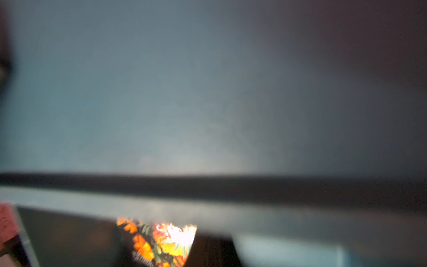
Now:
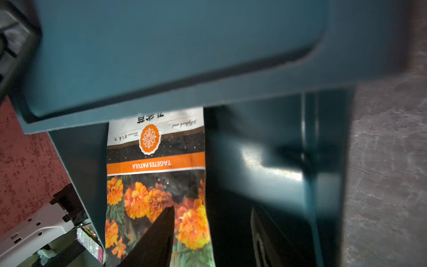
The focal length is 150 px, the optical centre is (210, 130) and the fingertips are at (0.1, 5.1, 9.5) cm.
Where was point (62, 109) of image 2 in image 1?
[30, 173]
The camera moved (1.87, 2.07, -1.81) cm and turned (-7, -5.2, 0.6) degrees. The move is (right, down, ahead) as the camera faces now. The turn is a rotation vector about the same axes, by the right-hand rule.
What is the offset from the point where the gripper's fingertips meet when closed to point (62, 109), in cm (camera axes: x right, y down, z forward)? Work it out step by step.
In image 1: (30, 173)
Lens distortion: small, but non-square pixels can throw off triangulation
Estimated depth ~ 8.3 cm
Right of the camera = (x - centre x) * depth / focal length = (62 - 210) * 8.3 / 150 = -8.2 cm
Down from the camera = (y - centre y) * depth / focal length = (109 - 130) * 8.3 / 150 = -1.2 cm
From the fingertips = (right, down, depth) - fingertips = (-8.2, -1.2, 8.3) - (0.1, 5.1, 9.5) = (-8.3, -6.3, -1.2) cm
If I closed now, would that point be between the fingertips? no
